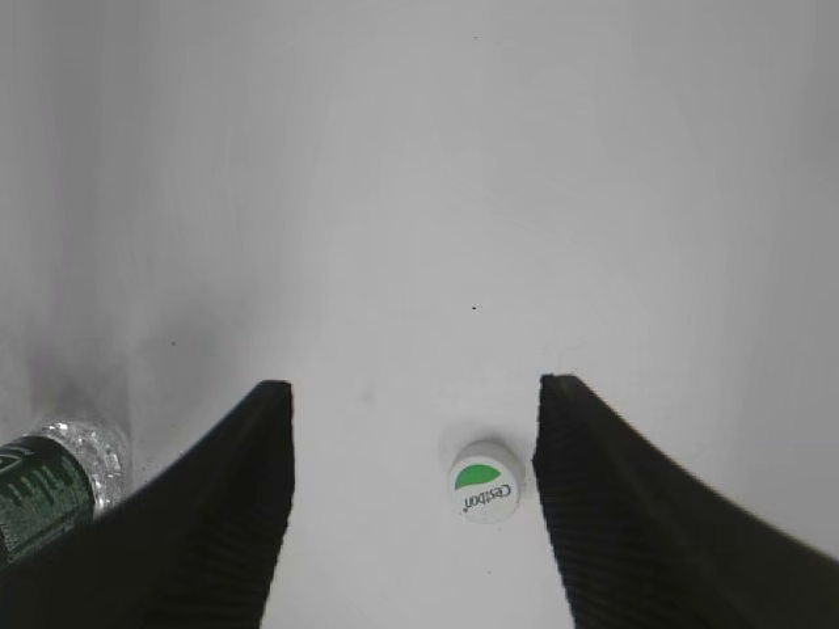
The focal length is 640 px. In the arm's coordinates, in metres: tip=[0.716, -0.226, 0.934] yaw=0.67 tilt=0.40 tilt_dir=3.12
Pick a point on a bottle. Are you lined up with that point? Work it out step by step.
Bottle: at (66, 471)
Spot straight below the gripper: (522, 293)
Gap right in the picture ≈ -0.207 m
Gap up in the picture ≈ -0.090 m
Picture right, in the arm's axes = (cos(yaw), sin(yaw)) = (cos(0.67), sin(0.67)) = (0.784, 0.621)
Picture up, in the arm's axes = (-sin(yaw), cos(yaw)) = (-0.621, 0.784)
Move = gap right * picture right + gap up * picture up = -0.207 * (0.784, 0.621) + (-0.090) * (-0.621, 0.784) = (-0.106, -0.199) m
New position = tip + move = (0.716, -0.226) + (-0.106, -0.199) = (0.610, -0.425) m
Distance to move = sqrt((-0.106)^2 + (-0.199)^2) = 0.225 m
Lined up (within 0.02 m)? 0.225 >= 0.02, so no
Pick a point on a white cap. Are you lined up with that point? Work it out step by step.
White cap: at (485, 477)
Spot straight below the gripper: (522, 293)
Gap right in the picture ≈ -0.011 m
Gap up in the picture ≈ -0.073 m
Picture right, in the arm's axes = (cos(yaw), sin(yaw)) = (cos(0.67), sin(0.67)) = (0.784, 0.621)
Picture up, in the arm's axes = (-sin(yaw), cos(yaw)) = (-0.621, 0.784)
Move = gap right * picture right + gap up * picture up = -0.011 * (0.784, 0.621) + (-0.073) * (-0.621, 0.784) = (0.037, -0.064) m
New position = tip + move = (0.716, -0.226) + (0.037, -0.064) = (0.753, -0.290) m
Distance to move = sqrt(0.037^2 + (-0.064)^2) = 0.074 m
Lined up (within 0.02 m)? 0.074 >= 0.02, so no
